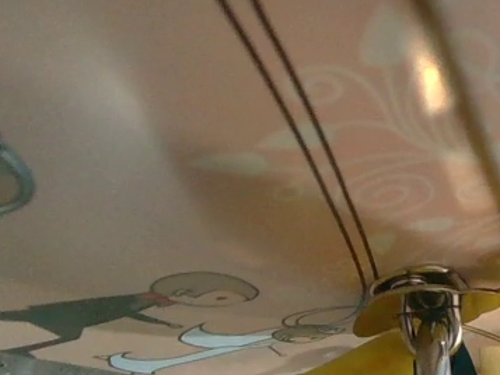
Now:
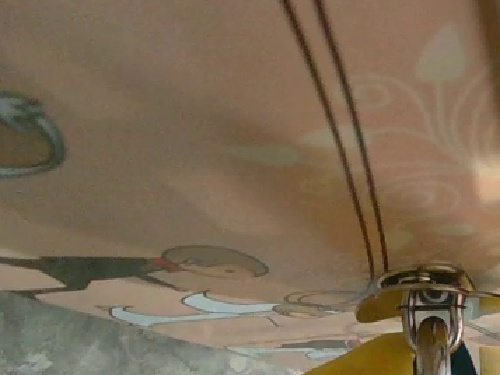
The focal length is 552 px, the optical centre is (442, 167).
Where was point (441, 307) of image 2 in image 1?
moved
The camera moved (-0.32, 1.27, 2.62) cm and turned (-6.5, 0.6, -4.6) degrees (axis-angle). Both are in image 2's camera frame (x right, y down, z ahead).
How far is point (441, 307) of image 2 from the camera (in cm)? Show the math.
In image 1: it moved, so can't triangulate
Depth by eye ≈ 7.7 cm
